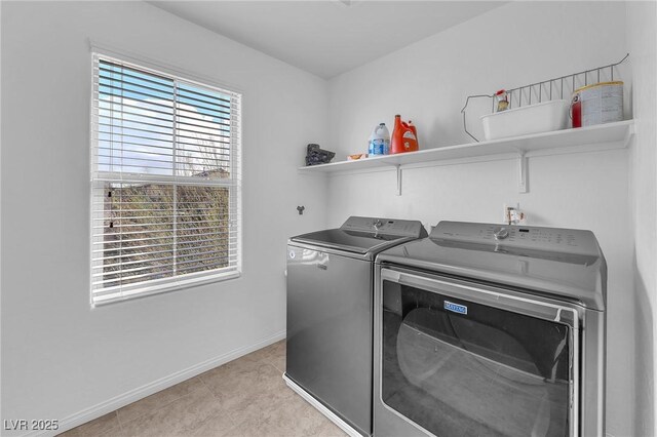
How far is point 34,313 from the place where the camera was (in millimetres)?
1462

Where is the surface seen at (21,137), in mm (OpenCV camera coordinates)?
(-1515, -397, 1409)

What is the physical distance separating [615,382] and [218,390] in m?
2.26

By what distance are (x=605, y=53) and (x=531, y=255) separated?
1.16 meters

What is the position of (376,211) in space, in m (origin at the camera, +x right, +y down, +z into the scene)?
(0.41, -0.06, 2.46)

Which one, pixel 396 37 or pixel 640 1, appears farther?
pixel 396 37

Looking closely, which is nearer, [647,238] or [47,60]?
[647,238]

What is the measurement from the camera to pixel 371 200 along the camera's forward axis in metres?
2.51

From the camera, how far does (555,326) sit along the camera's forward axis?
3.12ft

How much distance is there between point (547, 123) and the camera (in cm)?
141

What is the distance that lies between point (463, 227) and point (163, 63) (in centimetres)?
216

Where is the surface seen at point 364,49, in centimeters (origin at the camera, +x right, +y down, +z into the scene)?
(30, -137, 232)

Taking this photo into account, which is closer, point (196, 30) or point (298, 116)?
point (196, 30)

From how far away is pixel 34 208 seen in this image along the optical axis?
1455mm

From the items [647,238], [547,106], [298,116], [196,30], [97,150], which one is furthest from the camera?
[298,116]

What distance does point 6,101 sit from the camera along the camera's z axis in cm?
137

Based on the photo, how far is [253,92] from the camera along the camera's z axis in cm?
233

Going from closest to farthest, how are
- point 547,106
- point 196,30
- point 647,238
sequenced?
point 647,238 → point 547,106 → point 196,30

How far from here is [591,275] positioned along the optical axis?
974mm

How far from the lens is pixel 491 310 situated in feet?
3.56

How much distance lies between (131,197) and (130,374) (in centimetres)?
111

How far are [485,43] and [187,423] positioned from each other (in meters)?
2.95

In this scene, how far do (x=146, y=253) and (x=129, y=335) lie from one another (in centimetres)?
51
